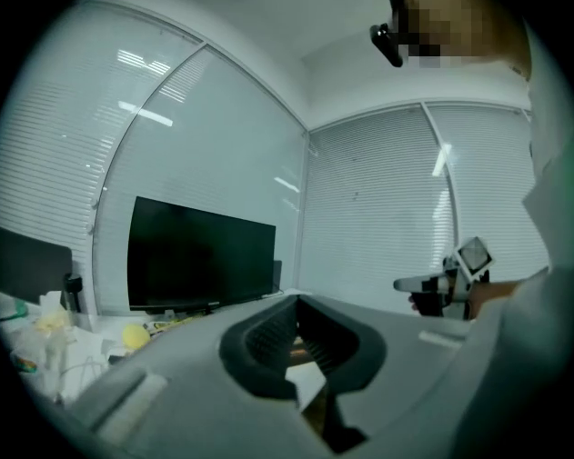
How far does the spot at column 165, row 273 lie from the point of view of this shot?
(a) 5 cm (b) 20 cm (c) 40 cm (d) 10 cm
c
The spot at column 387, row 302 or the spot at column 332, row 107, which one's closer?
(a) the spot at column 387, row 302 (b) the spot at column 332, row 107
a
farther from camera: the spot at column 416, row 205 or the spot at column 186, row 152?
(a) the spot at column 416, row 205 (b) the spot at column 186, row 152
a
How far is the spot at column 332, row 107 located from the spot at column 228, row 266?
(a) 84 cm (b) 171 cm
b
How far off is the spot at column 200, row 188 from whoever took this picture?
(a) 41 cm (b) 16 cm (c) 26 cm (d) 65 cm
d
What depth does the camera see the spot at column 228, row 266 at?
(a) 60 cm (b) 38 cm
a
